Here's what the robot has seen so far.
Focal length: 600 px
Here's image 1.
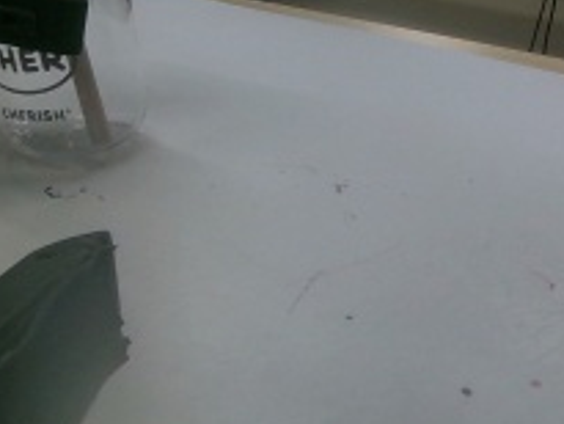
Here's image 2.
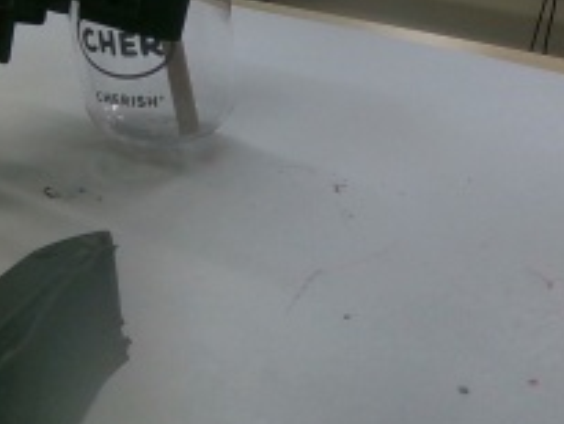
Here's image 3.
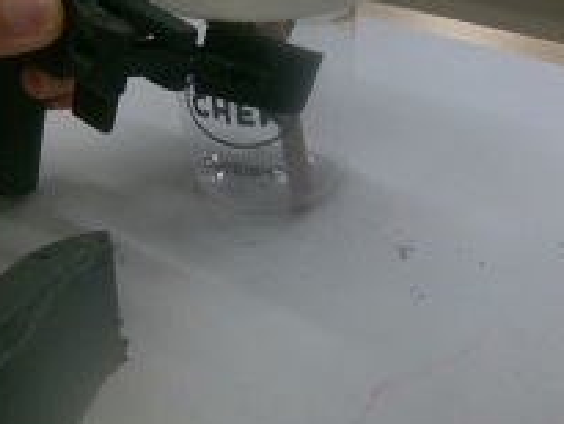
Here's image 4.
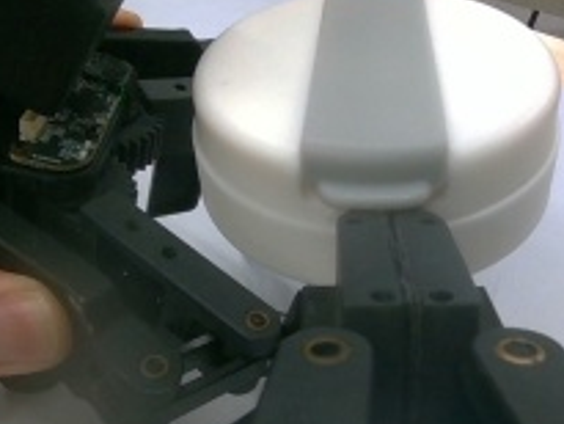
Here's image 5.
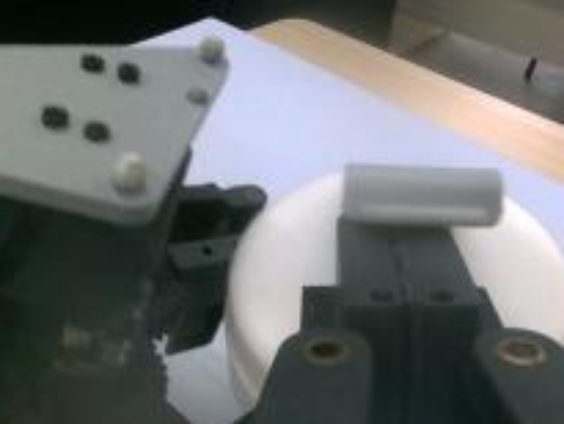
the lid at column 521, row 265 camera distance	0.118 meters.
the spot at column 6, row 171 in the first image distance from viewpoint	0.296 meters.
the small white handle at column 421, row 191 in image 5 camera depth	0.102 meters.
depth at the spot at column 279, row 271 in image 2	0.224 meters.
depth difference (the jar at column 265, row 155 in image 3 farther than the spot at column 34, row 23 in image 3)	0.062 meters.
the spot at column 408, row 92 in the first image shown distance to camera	0.373 meters.
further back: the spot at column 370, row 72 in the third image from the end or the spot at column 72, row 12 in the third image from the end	The spot at column 370, row 72 in the third image from the end.
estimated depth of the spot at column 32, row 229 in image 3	0.250 meters.
